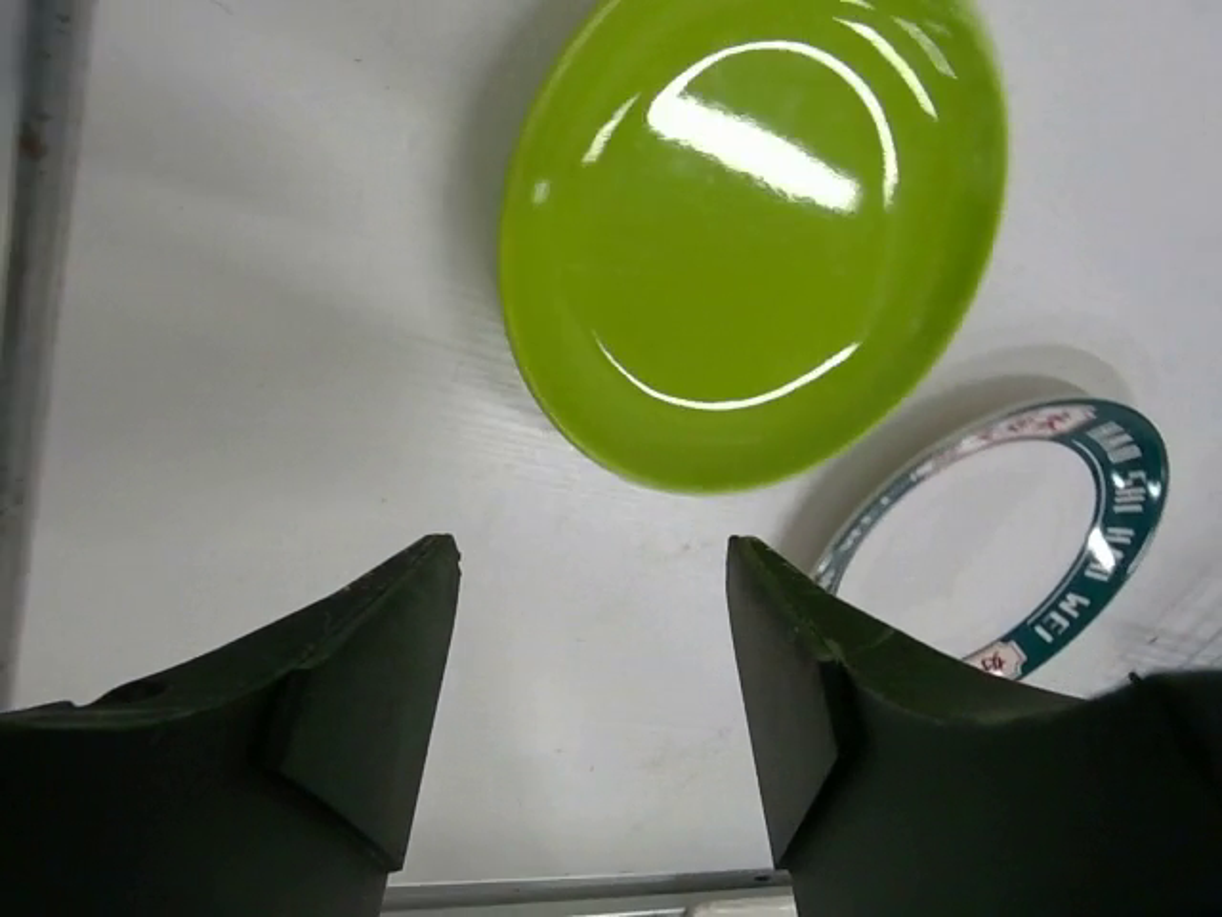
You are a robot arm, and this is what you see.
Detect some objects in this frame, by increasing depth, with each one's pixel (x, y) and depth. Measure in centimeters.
- green plate: [737, 235], 21.5 cm
- white plate: [1001, 543], 32.4 cm

